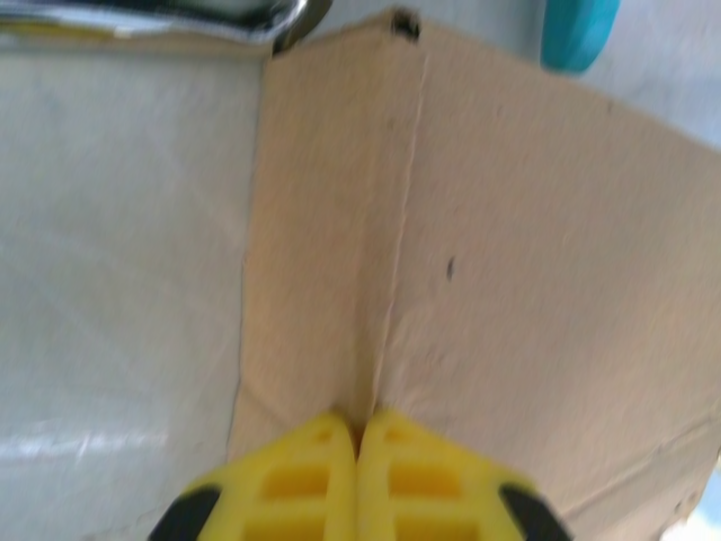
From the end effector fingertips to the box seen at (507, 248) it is 6 cm.
